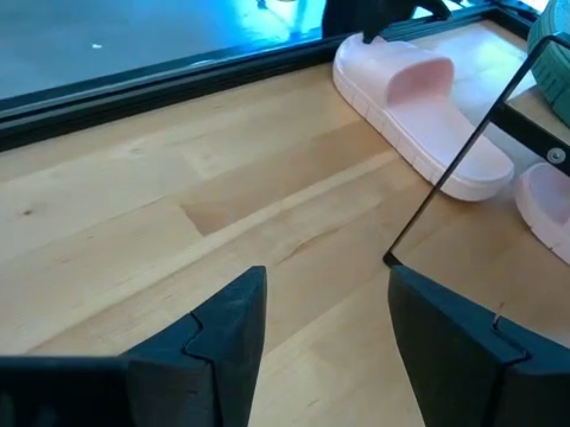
(1) The spot at pixel 220,89 vs the spot at pixel 563,317, which is nearer the lens?
A: the spot at pixel 220,89
B: the spot at pixel 563,317
Solution: B
(2) Estimate depth: the spot at pixel 108,241.
A: 6.4 centimeters
B: 13.0 centimeters
C: 54.8 centimeters
D: 26.7 centimeters
Solution: D
(3) I'd like to know which is nearer the camera: the spot at pixel 565,131 or the spot at pixel 175,134.
A: the spot at pixel 175,134
B: the spot at pixel 565,131
Solution: B
(4) Between the spot at pixel 175,134 and the spot at pixel 108,241, what's the distance?
A: 5.9 centimeters
B: 12.4 centimeters
C: 2.8 centimeters
D: 26.0 centimeters
Solution: B
